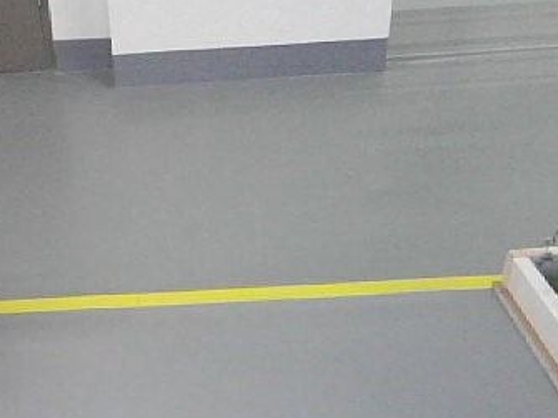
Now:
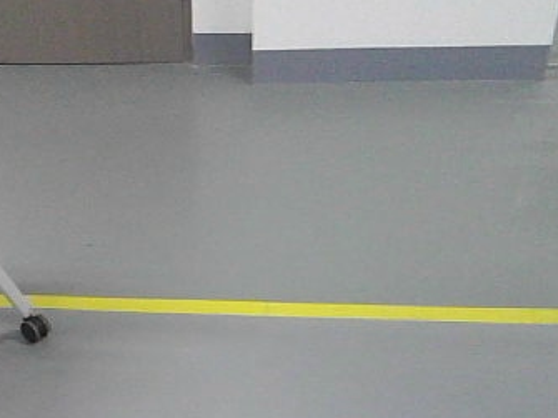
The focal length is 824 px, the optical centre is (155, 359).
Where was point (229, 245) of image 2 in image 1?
[99, 243]
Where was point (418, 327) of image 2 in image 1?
[280, 306]
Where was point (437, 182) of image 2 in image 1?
[291, 171]
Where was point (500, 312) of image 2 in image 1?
[352, 286]
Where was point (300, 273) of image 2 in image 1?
[169, 265]
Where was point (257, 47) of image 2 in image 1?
[117, 51]
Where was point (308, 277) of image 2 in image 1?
[177, 267]
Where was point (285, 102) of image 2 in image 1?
[147, 103]
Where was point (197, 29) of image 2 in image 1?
[57, 36]
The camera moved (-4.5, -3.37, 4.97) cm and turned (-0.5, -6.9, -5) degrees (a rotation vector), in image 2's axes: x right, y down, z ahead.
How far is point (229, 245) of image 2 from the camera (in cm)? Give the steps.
In image 1: (99, 243)
Lens distortion: small
Corrected for the turn = (99, 243) rotated by (0.5, 6.9, 5) degrees = (209, 236)
Parallax in x = 209 - 229 = -20 px
Pixels from centre = 209 - 155 = 54 px
Depth = (focal length × move right - pixels from centre × move ahead) / parallax = (824 × (-4.5) - 54 × 4.97) / (-20) = (-3708 - 268.38) / (-20) = -3976.38 / (-20) = 198.8 cm
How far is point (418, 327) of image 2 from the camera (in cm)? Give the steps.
In image 1: (280, 306)
Lens distortion: small
Corrected for the turn = (280, 306) rotated by (0.5, 6.9, 5) degrees = (389, 313)
Parallax in x = 389 - 418 = -29 px
Pixels from centre = 389 - 155 = 234 px
Depth = (focal length × move right - pixels from centre × move ahead) / parallax = (824 × (-4.5) - 234 × 4.97) / (-29) = (-3708 - 1162.98) / (-29) = -4870.98 / (-29) = 168.0 cm
